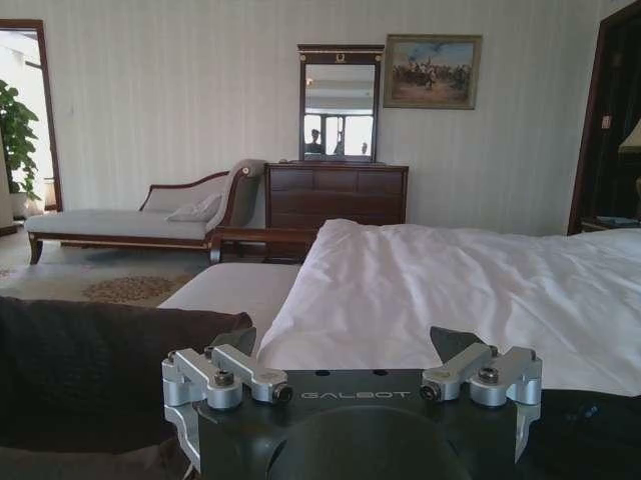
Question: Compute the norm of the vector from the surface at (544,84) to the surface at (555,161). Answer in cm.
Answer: 65.7 cm

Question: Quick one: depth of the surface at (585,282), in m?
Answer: 0.949 m

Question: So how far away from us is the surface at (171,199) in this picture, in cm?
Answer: 344.8 cm

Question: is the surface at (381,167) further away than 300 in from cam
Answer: No

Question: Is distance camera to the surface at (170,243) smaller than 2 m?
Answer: No

